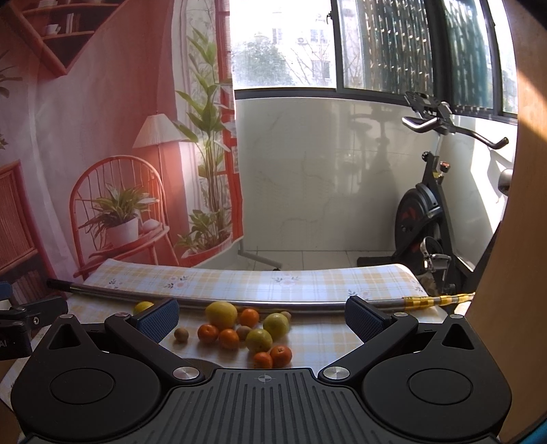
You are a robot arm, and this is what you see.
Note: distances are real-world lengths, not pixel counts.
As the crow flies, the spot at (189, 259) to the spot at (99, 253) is 461 millimetres.
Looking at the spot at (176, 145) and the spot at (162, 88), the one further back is the spot at (176, 145).
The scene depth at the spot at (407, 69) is 1229 millimetres.
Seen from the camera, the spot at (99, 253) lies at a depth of 789 millimetres.
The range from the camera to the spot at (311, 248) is 1654 millimetres.
